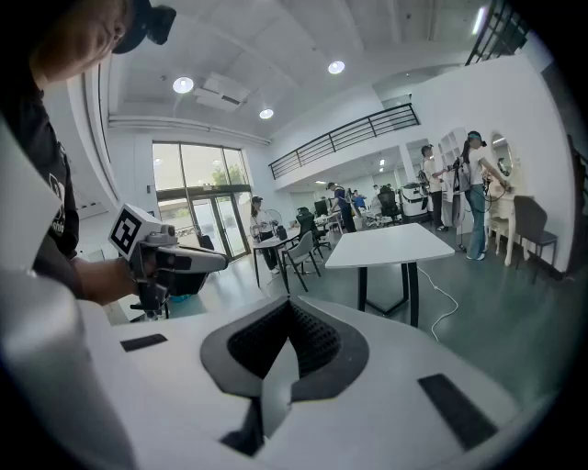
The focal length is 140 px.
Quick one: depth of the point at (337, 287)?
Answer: Approx. 178 cm
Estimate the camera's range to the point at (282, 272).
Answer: Approx. 195 cm
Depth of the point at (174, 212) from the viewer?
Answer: Approx. 338 cm
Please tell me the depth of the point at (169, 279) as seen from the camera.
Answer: Approx. 18 cm
